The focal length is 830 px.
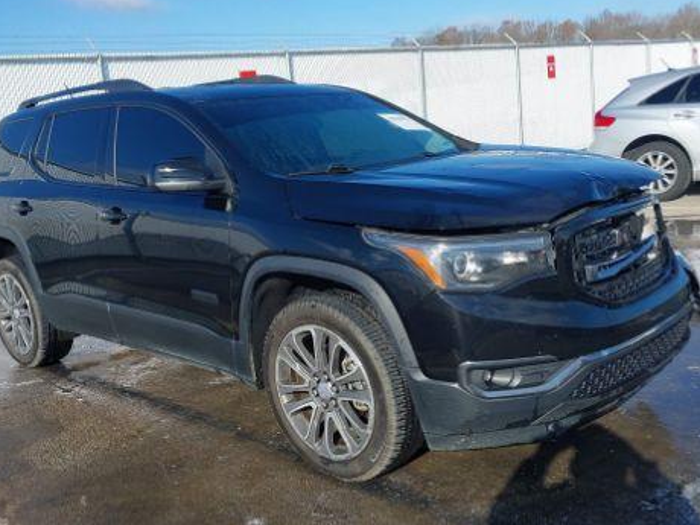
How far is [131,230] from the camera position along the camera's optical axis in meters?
4.36

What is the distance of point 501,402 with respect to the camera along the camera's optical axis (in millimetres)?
3116

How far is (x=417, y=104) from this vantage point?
1452cm

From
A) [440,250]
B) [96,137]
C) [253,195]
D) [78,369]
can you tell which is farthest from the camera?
[78,369]

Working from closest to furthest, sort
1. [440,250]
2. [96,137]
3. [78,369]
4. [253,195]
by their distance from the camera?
[440,250]
[253,195]
[96,137]
[78,369]

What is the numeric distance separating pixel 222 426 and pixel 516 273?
203 cm

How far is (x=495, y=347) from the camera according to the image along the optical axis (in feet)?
10.2

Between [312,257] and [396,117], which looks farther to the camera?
[396,117]

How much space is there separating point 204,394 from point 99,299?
85 centimetres

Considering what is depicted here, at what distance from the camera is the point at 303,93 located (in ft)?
15.8

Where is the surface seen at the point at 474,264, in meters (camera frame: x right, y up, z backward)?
(0.46, -0.01, -3.13)

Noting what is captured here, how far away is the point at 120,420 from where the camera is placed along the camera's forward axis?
4.66 meters

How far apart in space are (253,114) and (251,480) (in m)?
1.86

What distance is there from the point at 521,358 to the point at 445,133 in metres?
2.24

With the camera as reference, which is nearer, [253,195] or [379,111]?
[253,195]

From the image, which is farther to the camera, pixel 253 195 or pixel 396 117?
pixel 396 117

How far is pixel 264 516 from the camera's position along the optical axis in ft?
11.3

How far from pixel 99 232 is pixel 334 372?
182 centimetres

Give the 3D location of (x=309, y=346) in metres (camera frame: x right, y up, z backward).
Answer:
(-0.18, -0.37, -3.65)

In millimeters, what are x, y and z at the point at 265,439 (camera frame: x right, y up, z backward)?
(-435, -909, -4248)

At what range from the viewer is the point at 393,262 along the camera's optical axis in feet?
10.5

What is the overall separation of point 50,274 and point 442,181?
283 centimetres

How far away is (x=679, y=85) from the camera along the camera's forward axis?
33.2 feet
